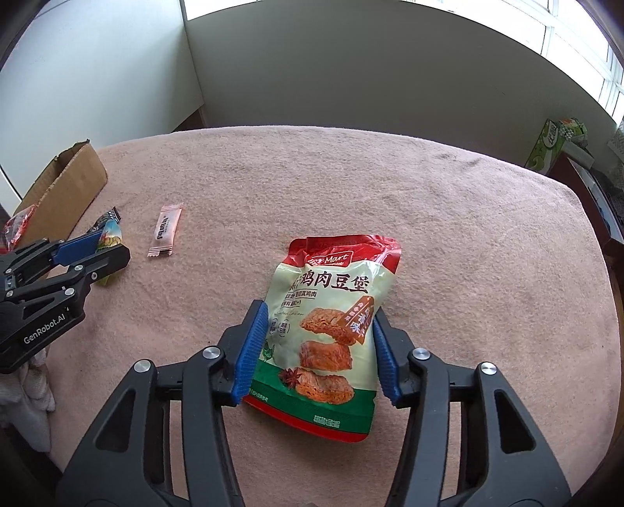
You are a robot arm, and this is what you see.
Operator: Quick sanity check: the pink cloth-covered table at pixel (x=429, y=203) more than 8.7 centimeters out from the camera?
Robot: Yes.
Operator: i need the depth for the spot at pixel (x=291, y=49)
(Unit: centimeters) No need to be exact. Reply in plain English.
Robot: The camera's distance to the spot at pixel (x=291, y=49) comes out to 47 centimeters.
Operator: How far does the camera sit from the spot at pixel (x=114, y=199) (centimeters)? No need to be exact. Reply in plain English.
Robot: The picture puts the spot at pixel (x=114, y=199) at a depth of 19 centimeters.
